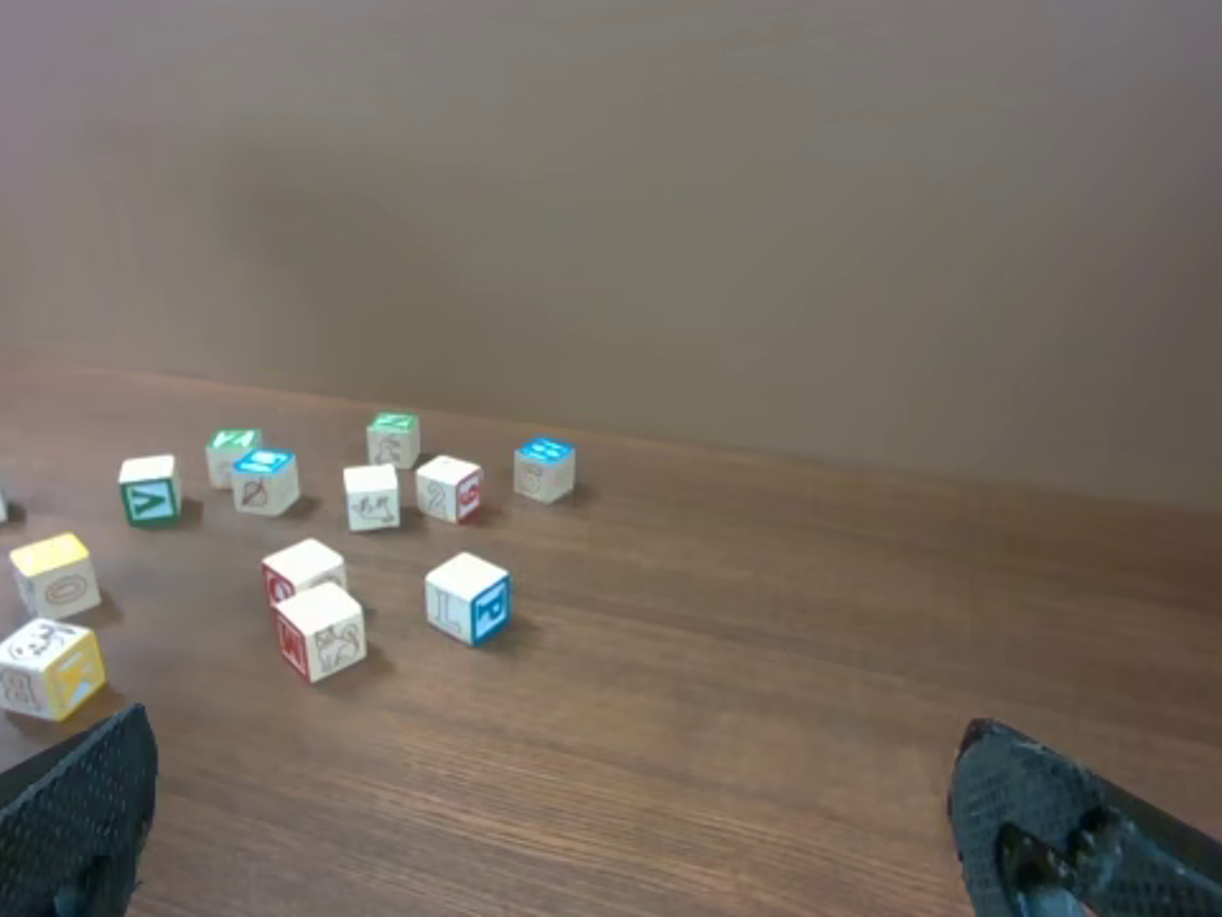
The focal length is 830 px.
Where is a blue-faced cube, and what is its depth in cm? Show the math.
Position in the image: (469, 584)
Edges: (429, 578), (509, 618)
Span in the image = sqrt((509 - 429)^2 + (618 - 578)^2) = 89 px
True span ≈ 4.4 cm
Depth = focal length * true span / span in the image = 830 * 4.4 / 89 = 41.0 cm
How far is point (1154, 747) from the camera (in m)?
0.354
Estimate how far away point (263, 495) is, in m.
0.507
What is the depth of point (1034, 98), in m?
0.488
